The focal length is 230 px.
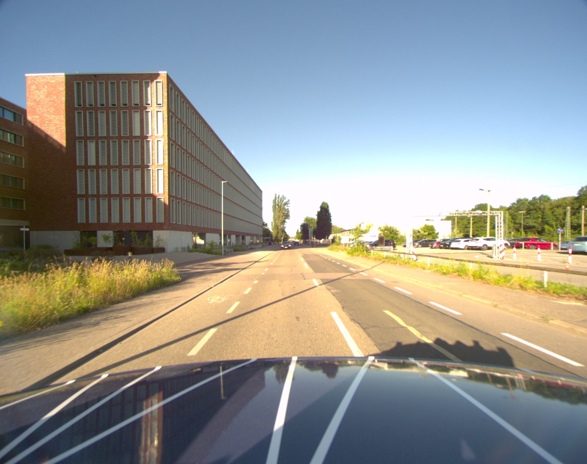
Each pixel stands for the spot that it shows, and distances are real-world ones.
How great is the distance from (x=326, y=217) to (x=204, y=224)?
44989 millimetres

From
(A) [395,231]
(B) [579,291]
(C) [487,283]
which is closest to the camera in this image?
(B) [579,291]

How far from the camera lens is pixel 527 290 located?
6.61 m

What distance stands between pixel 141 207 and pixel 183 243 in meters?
6.22

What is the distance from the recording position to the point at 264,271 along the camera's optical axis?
13.1 m

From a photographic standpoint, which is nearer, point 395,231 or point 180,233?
point 180,233

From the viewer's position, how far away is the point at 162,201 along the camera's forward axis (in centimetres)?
2681

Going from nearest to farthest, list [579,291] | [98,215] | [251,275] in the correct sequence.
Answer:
[579,291]
[251,275]
[98,215]

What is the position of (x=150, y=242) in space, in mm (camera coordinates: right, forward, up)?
(-16807, 26859, -1342)

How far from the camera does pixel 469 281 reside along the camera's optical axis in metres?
8.94

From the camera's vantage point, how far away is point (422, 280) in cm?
960

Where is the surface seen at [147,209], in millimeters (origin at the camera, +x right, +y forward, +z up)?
(-17144, 27032, 2589)

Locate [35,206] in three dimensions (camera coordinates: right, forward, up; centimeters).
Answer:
(-3071, 2745, 300)

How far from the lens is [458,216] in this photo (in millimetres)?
16340

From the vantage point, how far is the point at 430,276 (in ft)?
34.6

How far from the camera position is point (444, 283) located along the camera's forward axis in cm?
898

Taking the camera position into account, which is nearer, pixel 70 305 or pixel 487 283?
pixel 70 305

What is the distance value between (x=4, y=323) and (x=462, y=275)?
1334 centimetres

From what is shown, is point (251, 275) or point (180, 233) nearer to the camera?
point (251, 275)

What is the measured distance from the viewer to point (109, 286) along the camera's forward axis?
20.8ft

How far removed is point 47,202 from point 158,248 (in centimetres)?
1528

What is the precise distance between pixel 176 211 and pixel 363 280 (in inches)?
1029

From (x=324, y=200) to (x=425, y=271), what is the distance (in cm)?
6501
